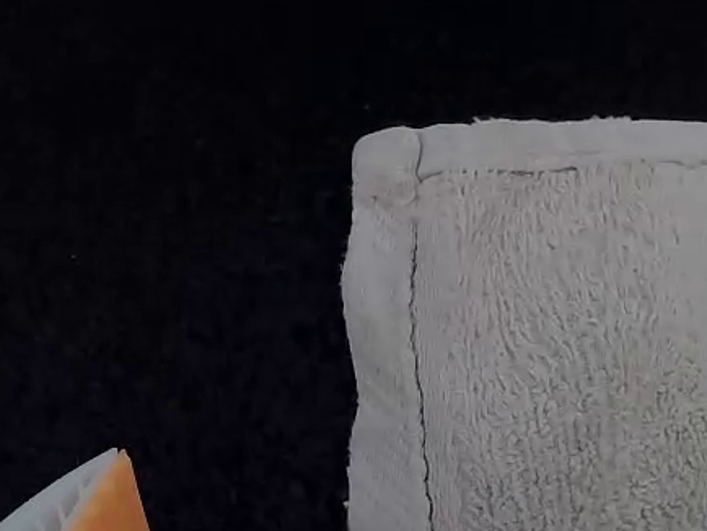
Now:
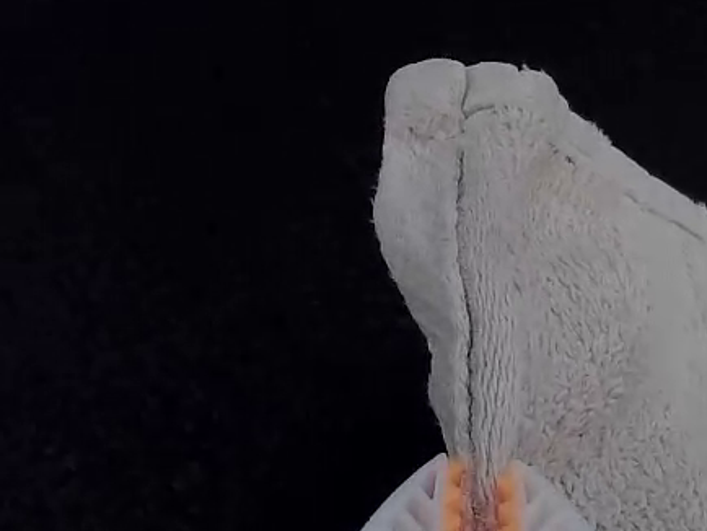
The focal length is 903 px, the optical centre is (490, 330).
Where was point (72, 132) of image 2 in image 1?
[54, 267]
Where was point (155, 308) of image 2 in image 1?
out of view
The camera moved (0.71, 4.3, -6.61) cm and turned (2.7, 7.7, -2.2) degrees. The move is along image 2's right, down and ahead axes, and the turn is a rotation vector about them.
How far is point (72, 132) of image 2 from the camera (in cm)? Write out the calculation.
In image 1: (54, 267)
Lens distortion: too large to triangulate
Depth by eye: about 20.6 cm
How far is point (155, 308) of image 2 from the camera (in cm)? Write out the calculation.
In image 1: out of view, so can't triangulate
Depth by eye: about 19.2 cm
